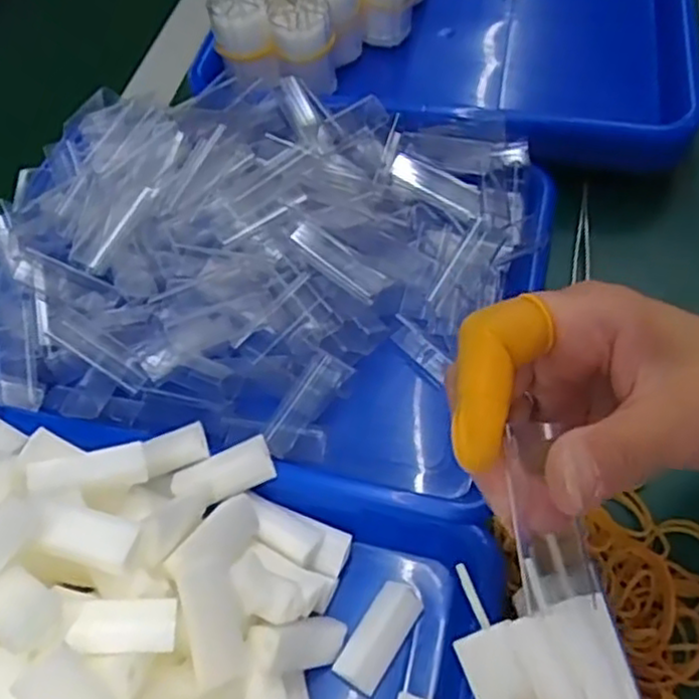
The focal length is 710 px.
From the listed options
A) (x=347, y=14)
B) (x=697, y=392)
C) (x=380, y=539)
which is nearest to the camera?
(x=697, y=392)

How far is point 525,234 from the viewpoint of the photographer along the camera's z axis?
0.41 metres

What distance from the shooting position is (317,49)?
1.520 feet

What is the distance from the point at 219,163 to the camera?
16.22 inches

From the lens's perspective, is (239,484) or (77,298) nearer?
(239,484)

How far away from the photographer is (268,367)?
14.95 inches

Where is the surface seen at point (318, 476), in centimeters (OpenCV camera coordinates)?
(-1.5, 6.0, 33.5)

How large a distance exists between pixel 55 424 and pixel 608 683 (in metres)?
0.28

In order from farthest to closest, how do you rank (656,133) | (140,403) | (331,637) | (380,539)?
(656,133) → (140,403) → (380,539) → (331,637)

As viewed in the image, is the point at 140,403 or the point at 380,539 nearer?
the point at 380,539

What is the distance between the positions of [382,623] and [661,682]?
116mm

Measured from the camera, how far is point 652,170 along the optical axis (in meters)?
0.45

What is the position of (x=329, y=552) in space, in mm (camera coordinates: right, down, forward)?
(-9, 93, 329)

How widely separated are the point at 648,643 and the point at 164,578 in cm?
20.0

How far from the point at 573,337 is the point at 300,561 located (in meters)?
0.16

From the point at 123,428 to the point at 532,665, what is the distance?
0.794ft

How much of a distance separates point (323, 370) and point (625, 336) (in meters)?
0.18

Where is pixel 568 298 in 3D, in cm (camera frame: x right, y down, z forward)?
(6.8, -1.6, 22.0)

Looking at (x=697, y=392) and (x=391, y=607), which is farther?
(x=391, y=607)

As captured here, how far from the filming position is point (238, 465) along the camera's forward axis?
328 mm

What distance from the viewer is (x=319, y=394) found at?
0.37 meters

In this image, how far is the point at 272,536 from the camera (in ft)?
1.04

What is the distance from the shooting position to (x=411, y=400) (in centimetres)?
38.9
